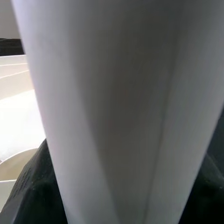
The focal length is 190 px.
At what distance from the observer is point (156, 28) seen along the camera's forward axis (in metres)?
0.041

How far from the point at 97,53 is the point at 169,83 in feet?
0.062

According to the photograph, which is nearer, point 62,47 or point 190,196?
point 62,47

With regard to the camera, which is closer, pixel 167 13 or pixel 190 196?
pixel 167 13

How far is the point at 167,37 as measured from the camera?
0.138ft

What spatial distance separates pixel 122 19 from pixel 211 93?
32mm

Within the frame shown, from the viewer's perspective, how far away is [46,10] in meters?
0.039

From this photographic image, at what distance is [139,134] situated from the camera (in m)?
0.052

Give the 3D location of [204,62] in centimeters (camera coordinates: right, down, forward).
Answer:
(2.3, -1.2, 4.8)

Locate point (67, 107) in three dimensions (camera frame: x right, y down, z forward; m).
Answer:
(-0.012, -0.001, 0.050)

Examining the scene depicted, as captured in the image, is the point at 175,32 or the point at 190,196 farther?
the point at 190,196

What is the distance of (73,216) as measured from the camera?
6.1 centimetres

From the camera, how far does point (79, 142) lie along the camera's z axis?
5.4 cm

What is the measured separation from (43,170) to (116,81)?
0.125 ft

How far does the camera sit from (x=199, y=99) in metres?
0.052

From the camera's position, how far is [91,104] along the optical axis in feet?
0.156
